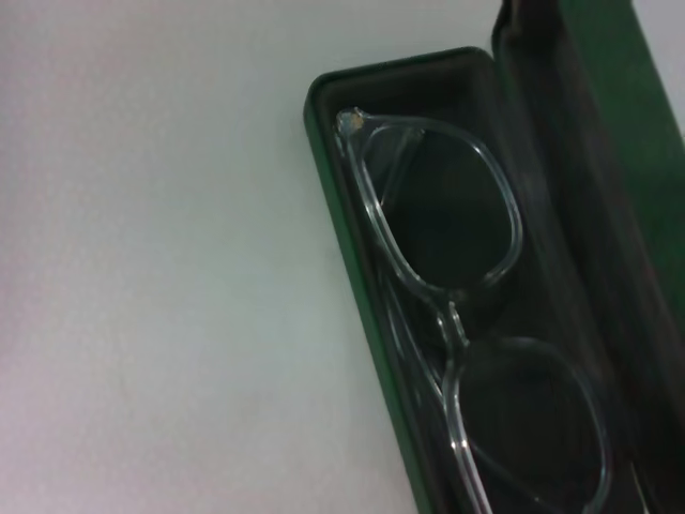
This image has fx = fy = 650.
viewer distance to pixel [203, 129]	21.6 centimeters.
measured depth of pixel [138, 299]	20.0 centimeters.
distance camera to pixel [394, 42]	23.9 centimeters.
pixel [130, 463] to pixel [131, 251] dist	6.3 centimeters.
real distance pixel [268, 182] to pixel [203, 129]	2.7 centimeters.
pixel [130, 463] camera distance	19.2 centimeters.
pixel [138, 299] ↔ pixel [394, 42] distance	12.9 centimeters.
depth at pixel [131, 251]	20.3 centimeters.
